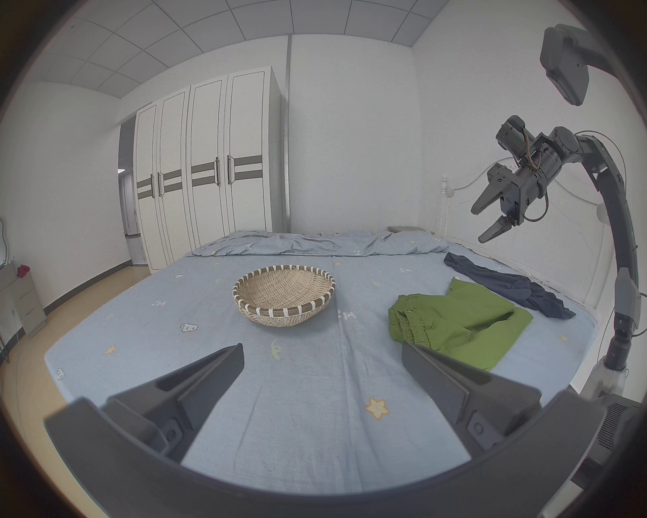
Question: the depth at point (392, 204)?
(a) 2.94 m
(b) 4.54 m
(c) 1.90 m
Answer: (c)

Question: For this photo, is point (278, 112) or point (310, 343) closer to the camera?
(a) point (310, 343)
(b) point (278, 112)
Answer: (a)

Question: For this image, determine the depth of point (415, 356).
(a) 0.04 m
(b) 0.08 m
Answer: (b)

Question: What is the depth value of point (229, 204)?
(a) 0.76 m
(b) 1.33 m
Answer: (b)

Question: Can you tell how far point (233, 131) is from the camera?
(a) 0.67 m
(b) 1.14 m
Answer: (b)

